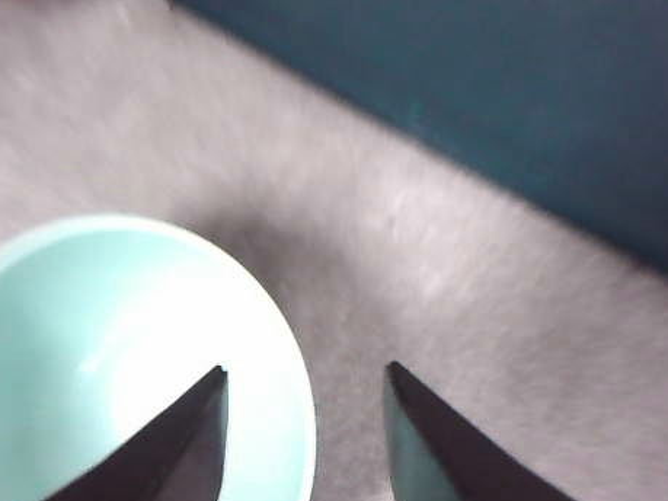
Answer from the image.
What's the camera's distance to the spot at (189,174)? The camera sees the spot at (189,174) at a depth of 0.244 m.
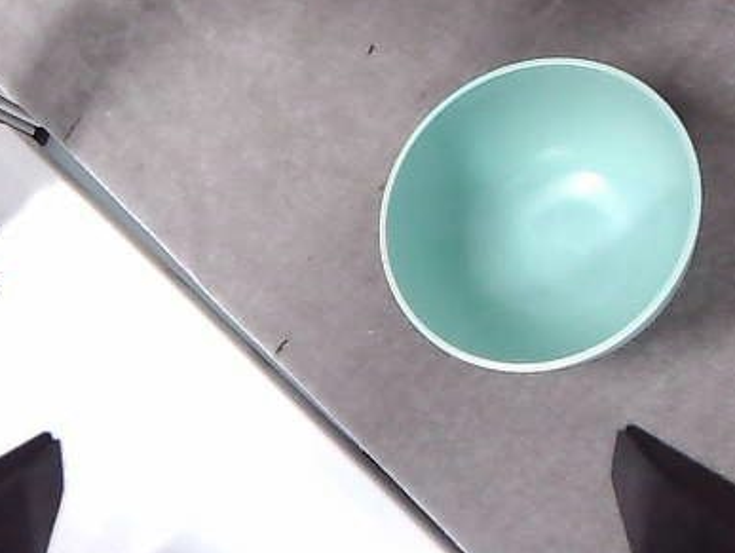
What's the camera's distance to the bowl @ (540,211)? The camera sees the bowl @ (540,211) at a depth of 0.368 m.
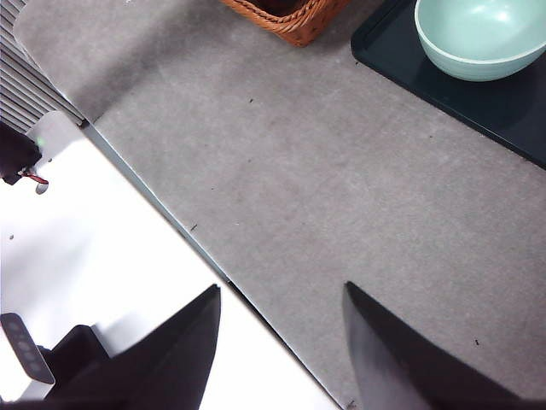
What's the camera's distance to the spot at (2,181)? The camera sees the spot at (2,181) at a depth of 0.505 m.
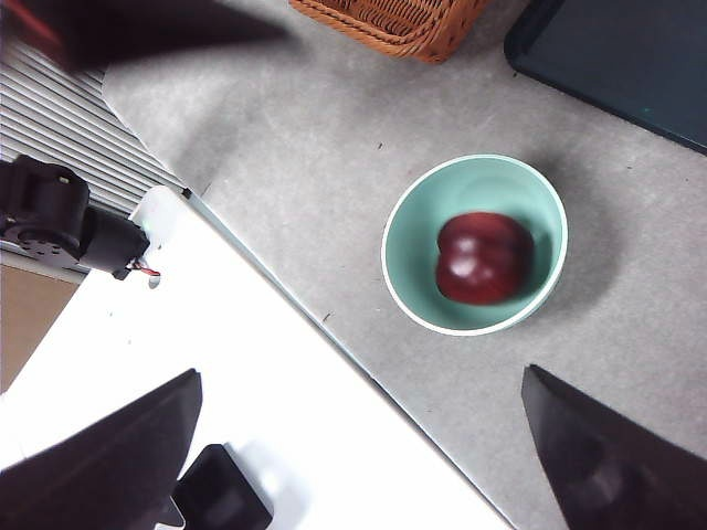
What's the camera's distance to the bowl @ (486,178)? The camera sees the bowl @ (486,178) at a depth of 0.344 m.
